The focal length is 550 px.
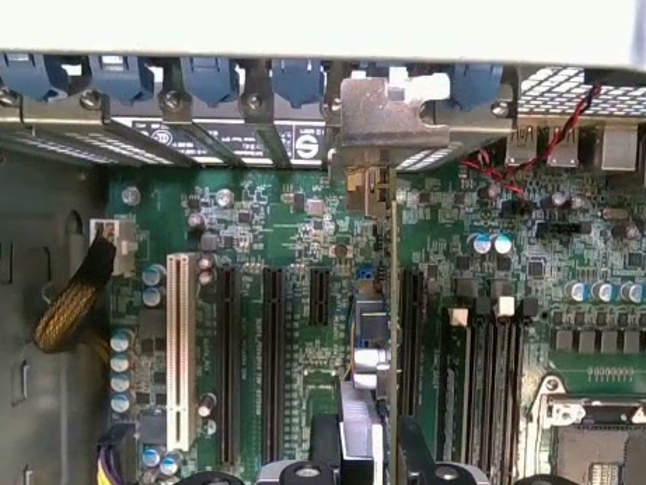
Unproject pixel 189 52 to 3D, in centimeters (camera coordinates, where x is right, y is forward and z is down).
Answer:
(-2.3, 9.5, -3.2)

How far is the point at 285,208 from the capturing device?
0.248m

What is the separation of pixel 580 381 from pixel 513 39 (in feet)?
0.670

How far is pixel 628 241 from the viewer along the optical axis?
0.819 ft

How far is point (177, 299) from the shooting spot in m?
0.237

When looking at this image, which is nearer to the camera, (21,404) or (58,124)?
(58,124)

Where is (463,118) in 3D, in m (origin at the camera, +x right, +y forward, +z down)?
(0.035, 0.138, -0.031)

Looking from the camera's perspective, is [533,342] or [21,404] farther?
[533,342]

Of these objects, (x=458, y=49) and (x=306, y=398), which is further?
(x=306, y=398)

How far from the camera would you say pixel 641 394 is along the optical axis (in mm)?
252

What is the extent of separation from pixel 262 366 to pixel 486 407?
0.104m

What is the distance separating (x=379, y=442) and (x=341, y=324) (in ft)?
0.404

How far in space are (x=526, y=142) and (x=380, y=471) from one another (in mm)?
161

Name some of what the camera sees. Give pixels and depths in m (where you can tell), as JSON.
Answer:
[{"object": "green motherboard", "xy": [282, 223], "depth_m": 0.248}, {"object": "gpu", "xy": [365, 341]}, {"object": "retaining clips", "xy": [128, 74], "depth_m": 0.125}, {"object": "silver end bracket", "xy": [386, 117], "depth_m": 0.133}]

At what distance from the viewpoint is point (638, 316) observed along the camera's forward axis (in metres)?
0.251

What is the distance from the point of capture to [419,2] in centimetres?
9.5

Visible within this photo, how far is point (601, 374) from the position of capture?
0.826ft

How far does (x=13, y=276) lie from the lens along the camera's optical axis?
0.185m
